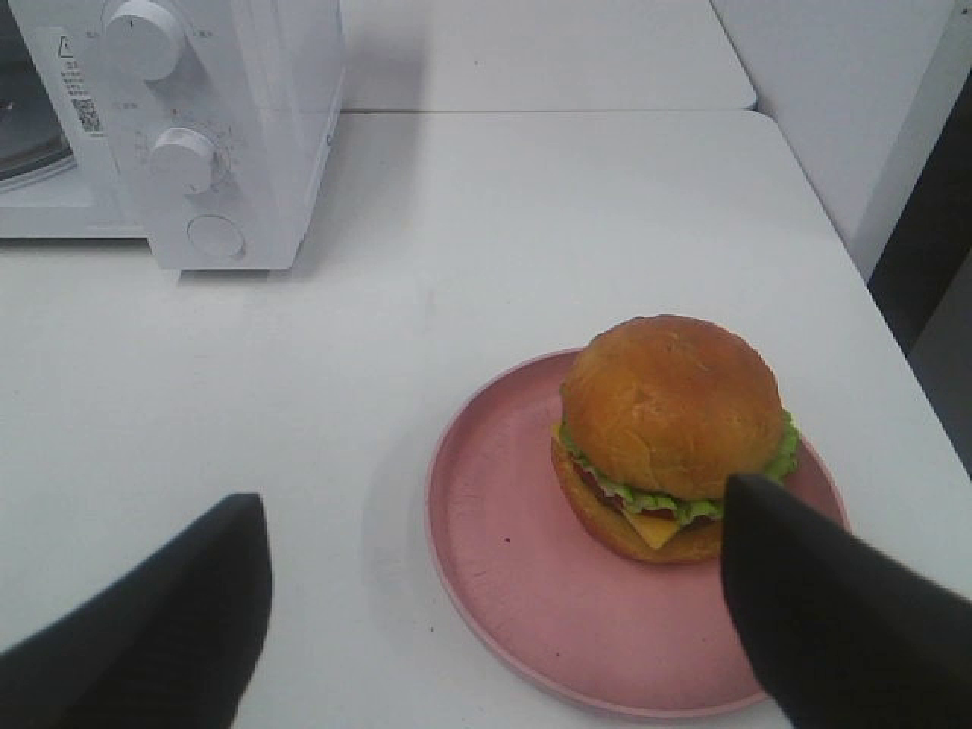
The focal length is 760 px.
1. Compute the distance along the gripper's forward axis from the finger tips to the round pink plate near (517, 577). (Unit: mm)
216 mm
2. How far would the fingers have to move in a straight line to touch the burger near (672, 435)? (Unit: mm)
230 mm
